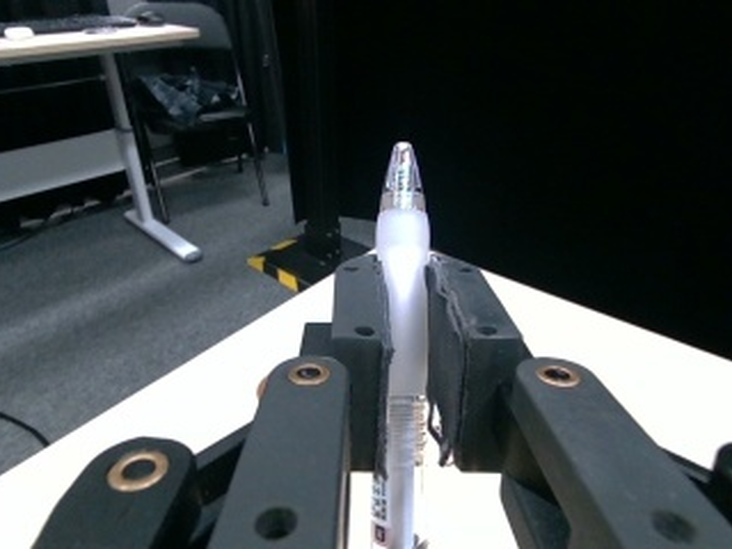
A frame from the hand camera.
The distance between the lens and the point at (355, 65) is 51.3 inches.
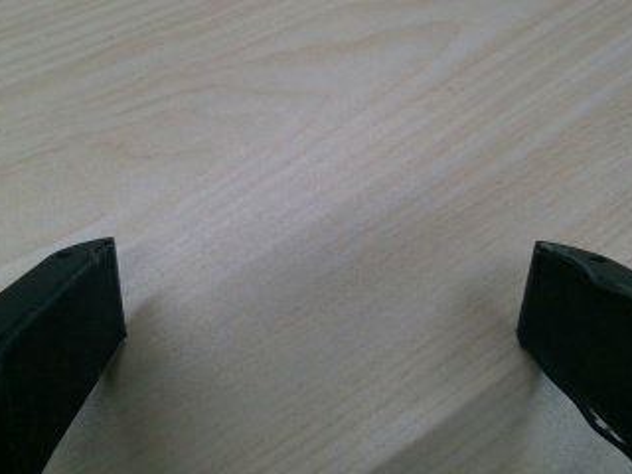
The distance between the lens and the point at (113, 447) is 3.5 inches.
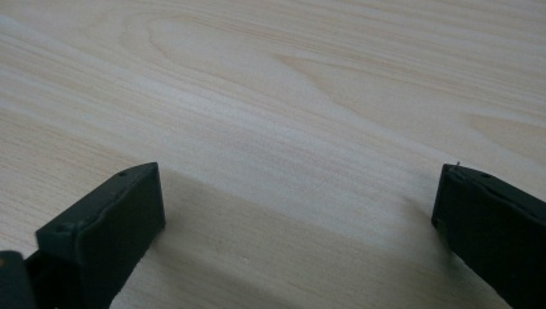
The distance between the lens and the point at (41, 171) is 4.2 inches.
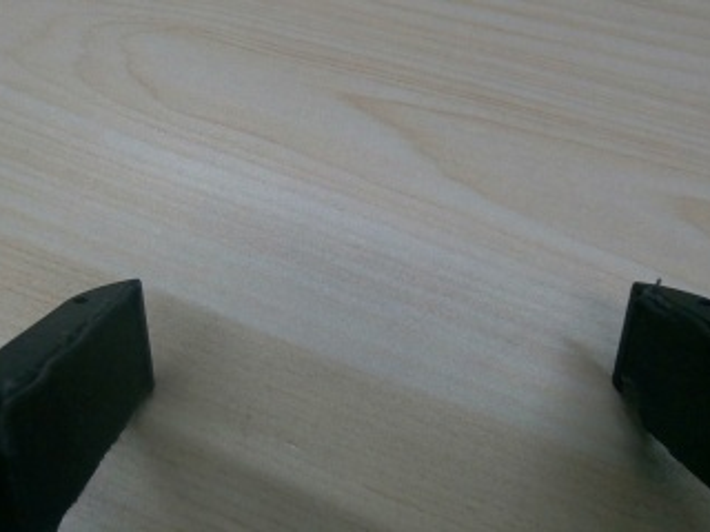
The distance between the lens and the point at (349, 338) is 4.0 inches.
